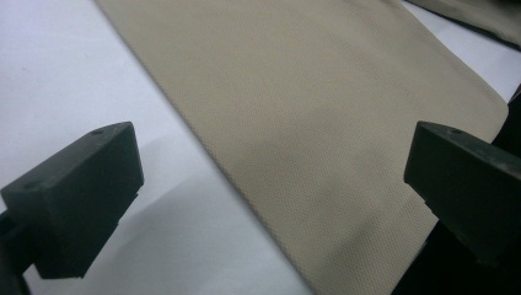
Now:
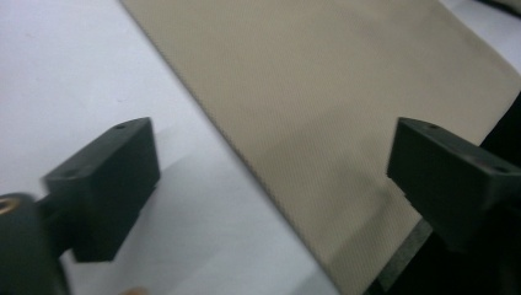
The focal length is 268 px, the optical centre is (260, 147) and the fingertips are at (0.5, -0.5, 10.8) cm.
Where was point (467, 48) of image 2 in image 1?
[452, 72]
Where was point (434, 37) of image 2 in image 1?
[419, 61]
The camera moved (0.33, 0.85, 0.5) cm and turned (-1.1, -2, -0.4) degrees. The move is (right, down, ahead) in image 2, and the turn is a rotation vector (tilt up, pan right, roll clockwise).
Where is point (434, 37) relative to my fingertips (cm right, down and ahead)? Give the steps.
Match in image 1: (419, 61)
Lens distortion: small
Without the rotation = (419, 61) rotated by (1.1, 2, 0.4) degrees = (434, 55)
Shift in y = 55 - 37 = 18 px
Pixels from centre = 55 - 147 = -92 px
Depth = (focal length · move down - pixels from centre · move ahead) / shift = (268 · 0.85 - (-92) · 0.5) / 18 = (227.8 - (-46)) / 18 = 273.8 / 18 = 15.2 cm
Right of the camera = (x - centre x) · depth / focal length = (434 - 260) · 15.2 / 268 = 9.9 cm
Down from the camera = (y - centre y) · depth / focal length = (37 - 147) · 15.2 / 268 = -6.2 cm
From the fingertips = (right, down, depth) - fingertips = (9.9, -6.2, 15.2) - (0.5, -0.5, 10.8) = (9.4, -5.7, 4.4) cm
Between the fingers? no
